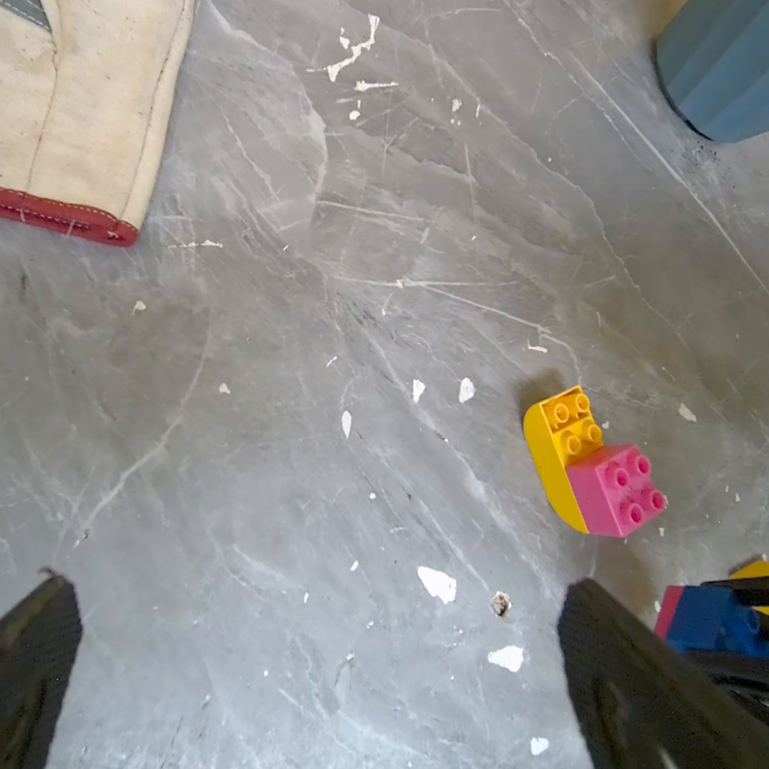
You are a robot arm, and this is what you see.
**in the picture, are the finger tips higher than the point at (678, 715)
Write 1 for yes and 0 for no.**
1

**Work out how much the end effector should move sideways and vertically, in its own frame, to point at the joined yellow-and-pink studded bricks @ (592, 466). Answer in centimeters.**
13.4 cm right, 7.7 cm down

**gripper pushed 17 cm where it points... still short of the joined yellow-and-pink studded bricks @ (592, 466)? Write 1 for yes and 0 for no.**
0

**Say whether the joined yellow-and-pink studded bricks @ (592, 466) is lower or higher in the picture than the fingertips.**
higher

